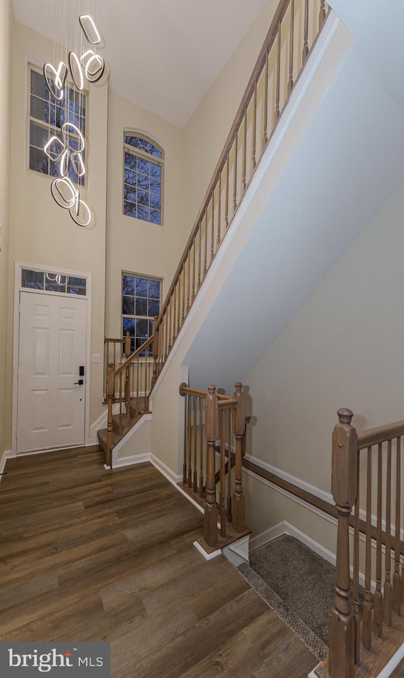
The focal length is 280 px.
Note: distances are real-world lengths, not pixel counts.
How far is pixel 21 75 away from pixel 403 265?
5.31m

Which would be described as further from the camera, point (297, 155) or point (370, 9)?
point (297, 155)

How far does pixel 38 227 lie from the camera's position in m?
3.85

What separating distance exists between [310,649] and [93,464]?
2.80 meters

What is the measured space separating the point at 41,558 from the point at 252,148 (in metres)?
3.41

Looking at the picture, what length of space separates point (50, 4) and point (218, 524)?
657 centimetres

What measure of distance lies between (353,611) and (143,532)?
1.53 metres

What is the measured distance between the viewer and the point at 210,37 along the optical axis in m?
4.14

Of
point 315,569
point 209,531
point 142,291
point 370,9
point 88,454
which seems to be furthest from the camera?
point 142,291

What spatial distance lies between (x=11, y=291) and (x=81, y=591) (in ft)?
11.2

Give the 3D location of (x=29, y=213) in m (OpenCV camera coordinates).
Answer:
(-2.36, -1.72, 3.79)

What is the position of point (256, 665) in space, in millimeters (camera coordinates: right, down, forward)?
(263, 1573, 1333)

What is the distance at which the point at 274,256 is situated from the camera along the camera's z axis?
236cm

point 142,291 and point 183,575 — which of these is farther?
point 142,291

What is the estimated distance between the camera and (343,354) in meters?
2.65

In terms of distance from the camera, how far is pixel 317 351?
290cm

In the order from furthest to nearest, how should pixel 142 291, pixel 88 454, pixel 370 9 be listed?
pixel 142 291, pixel 88 454, pixel 370 9

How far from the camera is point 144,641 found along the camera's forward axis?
1421 mm

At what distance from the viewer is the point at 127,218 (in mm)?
4953

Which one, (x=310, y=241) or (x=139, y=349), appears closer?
(x=310, y=241)

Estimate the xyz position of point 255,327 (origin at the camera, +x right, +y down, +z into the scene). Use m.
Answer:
(0.59, -0.13, 3.05)

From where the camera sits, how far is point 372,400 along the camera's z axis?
2432 millimetres

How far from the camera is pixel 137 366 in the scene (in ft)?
15.6
